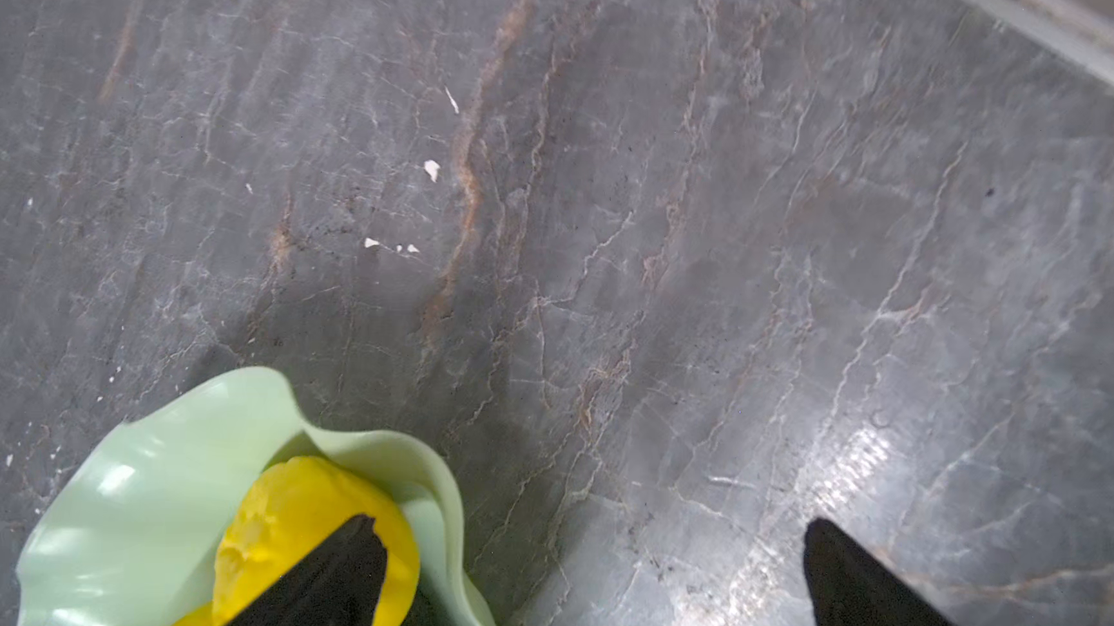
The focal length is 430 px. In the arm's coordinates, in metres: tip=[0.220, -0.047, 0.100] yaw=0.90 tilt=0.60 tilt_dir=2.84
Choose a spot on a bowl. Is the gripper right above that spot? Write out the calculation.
Bowl: at (118, 554)
Spot straight below the gripper: (644, 436)
Gap right in the picture ≈ -0.217 m
Gap up in the picture ≈ -0.046 m
Picture right, in the arm's axes = (cos(yaw), sin(yaw)) = (cos(0.90), sin(0.90)) = (0.622, 0.783)
Picture up, in the arm's axes = (-sin(yaw), cos(yaw)) = (-0.783, 0.622)
Move = gap right × picture right + gap up × picture up = -0.217 × (0.622, 0.783) + (-0.046) × (-0.783, 0.622) = (-0.099, -0.199) m
Goal = tip + move = (0.220, -0.047) + (-0.099, -0.199) = (0.121, -0.246) m
Length of the move = √((-0.099)² + (-0.199)²) = 0.222 m
Lined up (within 0.02 m)? 0.222 ≥ 0.02, so no
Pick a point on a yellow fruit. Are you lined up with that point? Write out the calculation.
Yellow fruit: at (307, 494)
Spot straight below the gripper: (644, 436)
Gap right in the picture ≈ -0.115 m
Gap up in the picture ≈ -0.013 m
Picture right, in the arm's axes = (cos(yaw), sin(yaw)) = (cos(0.90), sin(0.90)) = (0.622, 0.783)
Picture up, in the arm's axes = (-sin(yaw), cos(yaw)) = (-0.783, 0.622)
Move = gap right × picture right + gap up × picture up = -0.115 × (0.622, 0.783) + (-0.013) × (-0.783, 0.622) = (-0.061, -0.098) m
Goal = tip + move = (0.220, -0.047) + (-0.061, -0.098) = (0.159, -0.145) m
Length of the move = √((-0.061)² + (-0.098)²) = 0.115 m
Lined up (within 0.02 m)? 0.115 ≥ 0.02, so no
